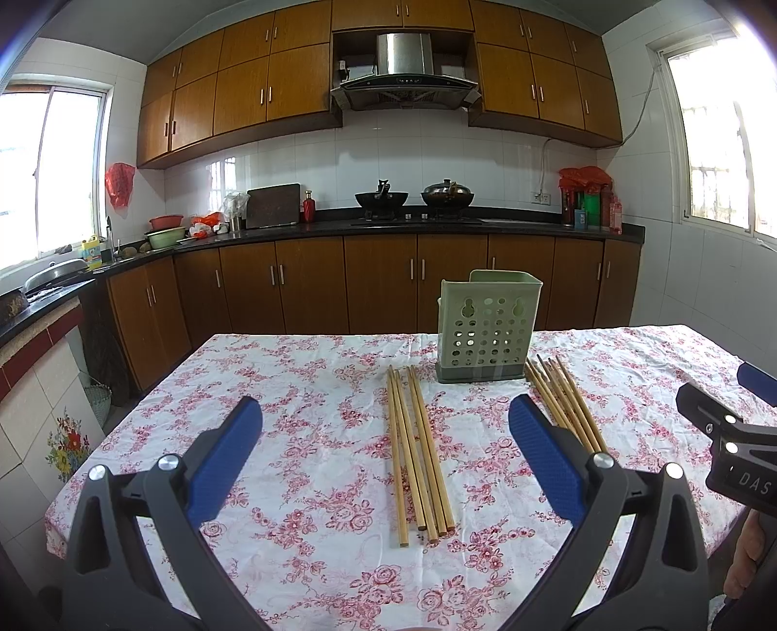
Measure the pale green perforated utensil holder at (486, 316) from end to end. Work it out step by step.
Actual span: about 15.5 cm
Endpoints: (487, 380), (491, 269)
Apparent span = sqrt((491 - 487)^2 + (380 - 269)^2) = 111 px
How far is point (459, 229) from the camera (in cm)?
144.9
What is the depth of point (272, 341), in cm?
52.7
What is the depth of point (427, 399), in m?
0.362
